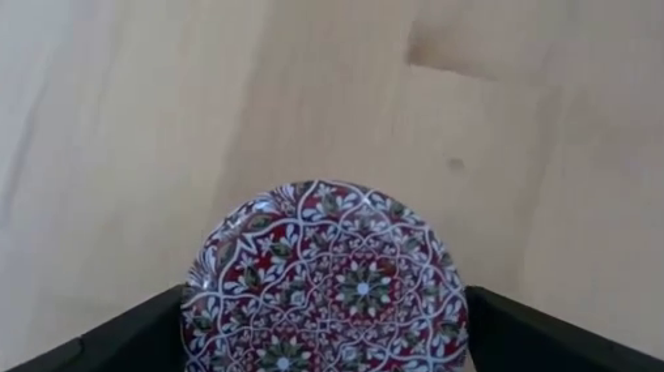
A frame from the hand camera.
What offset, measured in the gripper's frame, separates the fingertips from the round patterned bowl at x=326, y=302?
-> 0.4 centimetres to the left, 1.0 centimetres up and 1.7 centimetres back
